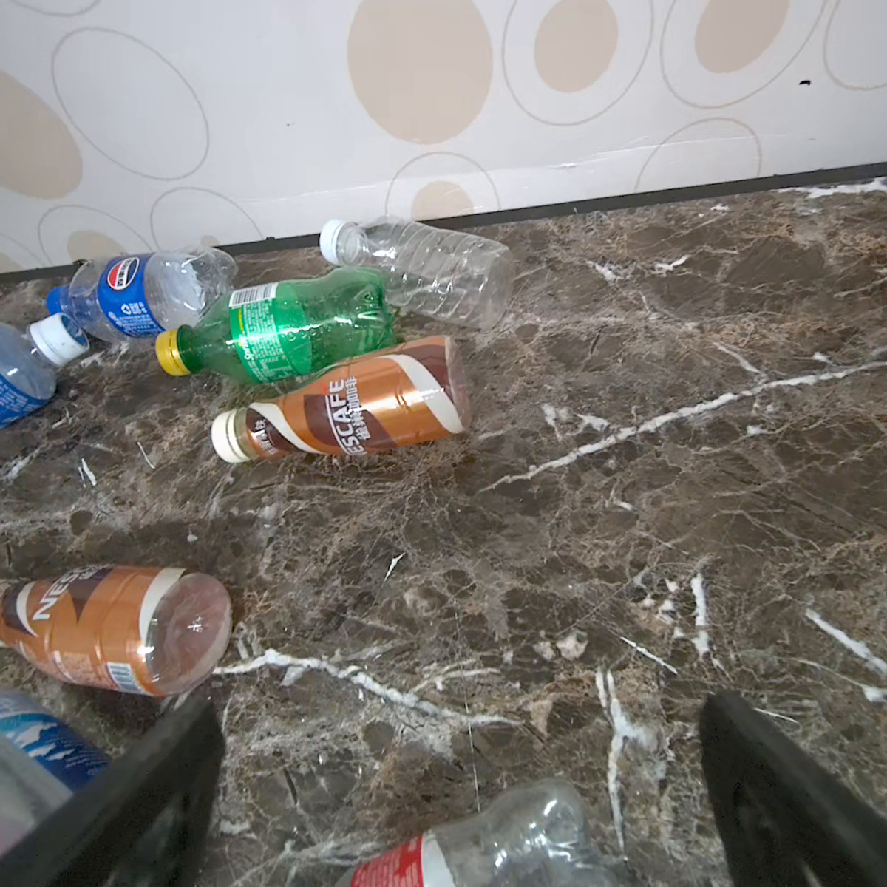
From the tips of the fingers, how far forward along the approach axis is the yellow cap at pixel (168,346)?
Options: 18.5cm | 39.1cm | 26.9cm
26.9cm
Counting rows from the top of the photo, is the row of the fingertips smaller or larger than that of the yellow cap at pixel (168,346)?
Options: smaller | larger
larger
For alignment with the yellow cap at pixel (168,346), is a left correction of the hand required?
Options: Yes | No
Yes
